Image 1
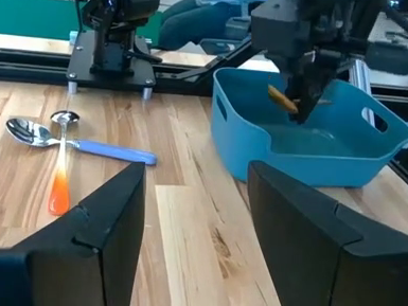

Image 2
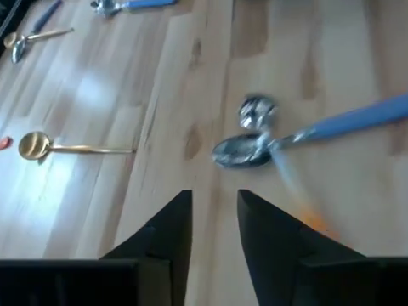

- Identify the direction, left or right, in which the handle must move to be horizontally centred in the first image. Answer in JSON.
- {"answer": "right"}
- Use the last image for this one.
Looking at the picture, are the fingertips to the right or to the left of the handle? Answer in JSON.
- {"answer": "left"}
